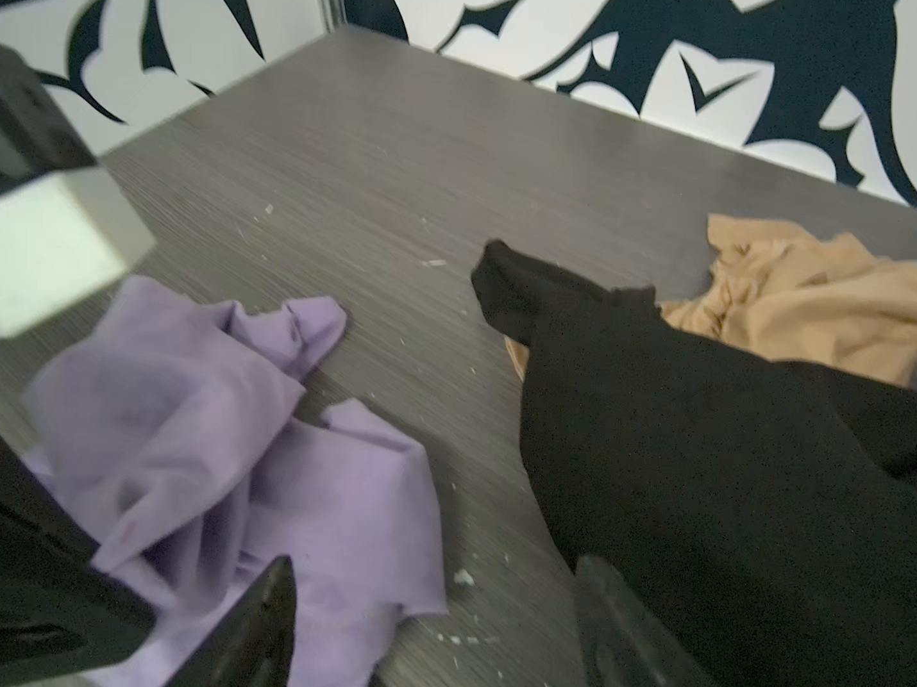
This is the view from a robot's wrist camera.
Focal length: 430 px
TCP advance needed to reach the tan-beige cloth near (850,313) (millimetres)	199
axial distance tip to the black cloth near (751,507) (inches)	2
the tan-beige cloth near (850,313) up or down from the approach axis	down
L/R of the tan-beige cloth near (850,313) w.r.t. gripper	right
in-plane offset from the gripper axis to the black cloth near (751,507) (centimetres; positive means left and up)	[-12, -5]
